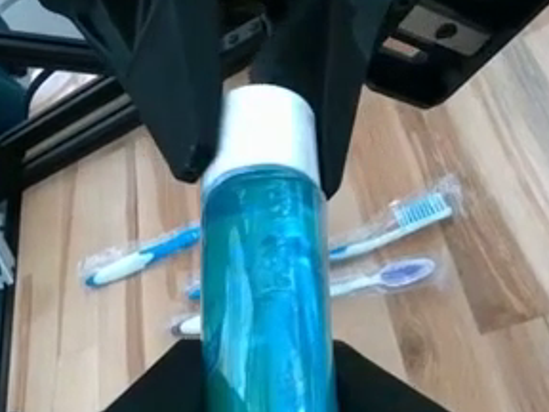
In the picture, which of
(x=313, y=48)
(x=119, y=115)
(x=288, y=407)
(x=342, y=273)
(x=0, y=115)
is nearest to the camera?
(x=288, y=407)

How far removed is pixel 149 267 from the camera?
47.8cm

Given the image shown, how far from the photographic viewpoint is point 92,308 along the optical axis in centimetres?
48.4

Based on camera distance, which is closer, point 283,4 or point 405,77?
point 283,4

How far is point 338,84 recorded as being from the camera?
0.133m

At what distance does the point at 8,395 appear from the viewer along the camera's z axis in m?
0.479

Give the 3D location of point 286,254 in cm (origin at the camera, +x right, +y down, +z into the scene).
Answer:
(0.2, 0.8, 9.6)

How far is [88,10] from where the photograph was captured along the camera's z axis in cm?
15.6

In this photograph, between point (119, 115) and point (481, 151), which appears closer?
point (481, 151)

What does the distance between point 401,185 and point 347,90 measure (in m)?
0.286

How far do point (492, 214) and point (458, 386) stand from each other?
4.05 inches

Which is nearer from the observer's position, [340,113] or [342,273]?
[340,113]

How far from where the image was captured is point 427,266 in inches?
14.51

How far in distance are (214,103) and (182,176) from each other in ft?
0.048

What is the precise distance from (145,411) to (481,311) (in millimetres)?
307

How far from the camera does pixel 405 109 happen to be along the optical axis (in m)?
0.442

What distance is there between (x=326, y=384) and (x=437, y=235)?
1.015 ft

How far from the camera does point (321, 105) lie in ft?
0.423

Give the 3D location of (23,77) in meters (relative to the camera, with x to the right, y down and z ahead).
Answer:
(-0.279, -0.143, 0.673)

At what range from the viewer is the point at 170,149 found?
0.120m

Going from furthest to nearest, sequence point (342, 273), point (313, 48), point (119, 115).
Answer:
point (119, 115) → point (342, 273) → point (313, 48)

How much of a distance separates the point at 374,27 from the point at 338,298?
0.865 ft

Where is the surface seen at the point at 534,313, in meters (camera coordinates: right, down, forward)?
(0.135, 0.057, 0.337)
